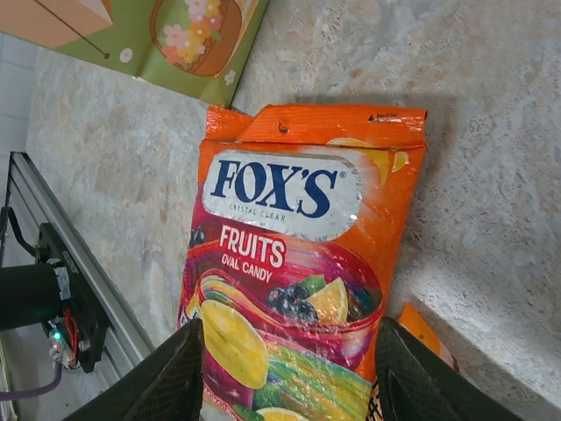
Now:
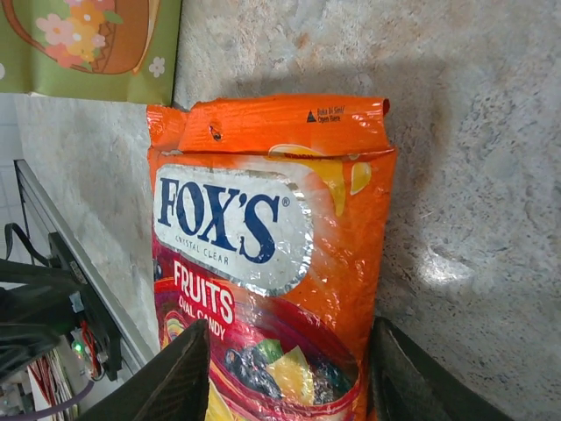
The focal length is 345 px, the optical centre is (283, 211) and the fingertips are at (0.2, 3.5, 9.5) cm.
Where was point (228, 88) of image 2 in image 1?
[286, 100]
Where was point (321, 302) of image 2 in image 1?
[362, 243]
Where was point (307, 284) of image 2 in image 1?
[353, 231]
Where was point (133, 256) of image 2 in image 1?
[149, 241]
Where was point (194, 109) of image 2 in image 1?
[264, 109]
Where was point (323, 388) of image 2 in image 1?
[355, 309]
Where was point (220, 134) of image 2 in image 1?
[287, 129]
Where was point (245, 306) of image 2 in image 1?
[296, 251]
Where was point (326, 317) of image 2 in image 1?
[365, 255]
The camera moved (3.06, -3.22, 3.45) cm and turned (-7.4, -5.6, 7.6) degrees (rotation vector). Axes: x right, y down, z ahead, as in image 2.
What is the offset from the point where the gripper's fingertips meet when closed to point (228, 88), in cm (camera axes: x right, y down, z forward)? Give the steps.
Match in image 1: (286, 100)
Lens distortion: small
Without the rotation = (286, 100) rotated by (7.4, 5.6, -7.6) degrees = (302, 46)
Disparity in x = 302 - 228 = 74 px
Pixels from centre = 302 - 283 = 19 px
Depth = (focal length * move right - pixels from centre * move ahead) / disparity = (345 * 3.06 - 19 * 3.45) / 74 = (1055.7 - 65.55) / 74 = 990.15 / 74 = 13.4 cm
Right of the camera = (x - centre x) * depth / focal length = (228 - 283) * 13.4 / 345 = -2.1 cm
Down from the camera = (y - centre y) * depth / focal length = (88 - 211) * 13.4 / 345 = -4.8 cm
From the fingertips = (right, down, depth) - fingertips = (-2.1, -4.8, 13.4) - (0.2, 3.5, 9.5) = (-2.3, -8.3, 3.9) cm
If I closed now, would that point be between the fingertips? no
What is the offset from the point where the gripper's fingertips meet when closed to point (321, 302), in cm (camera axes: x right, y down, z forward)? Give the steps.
Match in image 1: (362, 243)
Lens distortion: small
Without the rotation = (362, 243) rotated by (7.4, 5.6, -7.6) degrees = (399, 185)
Disparity in y = 185 - 302 = -117 px
Pixels from centre = 185 - 211 = -26 px
Depth = (focal length * move down - pixels from centre * move ahead) / disparity = (345 * (-3.22) - (-26) * 3.45) / (-117) = (-1110.9 - (-89.7)) / (-117) = -1021.2 / (-117) = 8.7 cm
Right of the camera = (x - centre x) * depth / focal length = (321 - 283) * 8.7 / 345 = 1.0 cm
Down from the camera = (y - centre y) * depth / focal length = (302 - 211) * 8.7 / 345 = 2.3 cm
From the fingertips = (right, down, depth) - fingertips = (1.0, 2.3, 8.7) - (0.2, 3.5, 9.5) = (0.8, -1.2, -0.8) cm
If I closed now, would that point be between the fingertips? maybe
